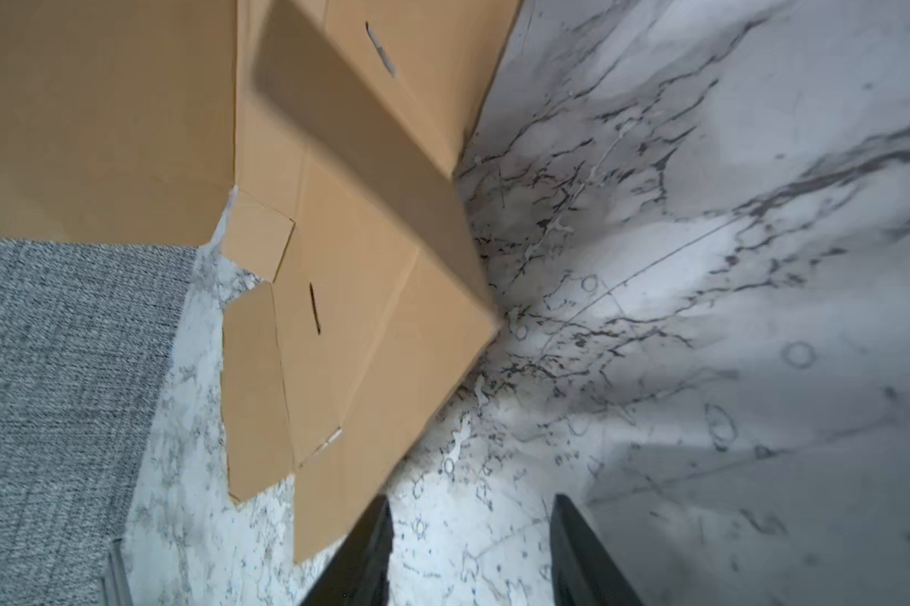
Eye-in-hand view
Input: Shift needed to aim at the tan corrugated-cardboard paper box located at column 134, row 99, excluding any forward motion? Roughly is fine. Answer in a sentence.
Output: You point straight at the tan corrugated-cardboard paper box after moving 19 cm to the left and 9 cm up.
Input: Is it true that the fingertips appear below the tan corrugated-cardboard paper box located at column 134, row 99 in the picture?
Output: Yes.
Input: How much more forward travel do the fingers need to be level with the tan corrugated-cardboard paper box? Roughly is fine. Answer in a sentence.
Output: Along the tool axis, the tan corrugated-cardboard paper box sits beyond the tool tip by 16 cm.
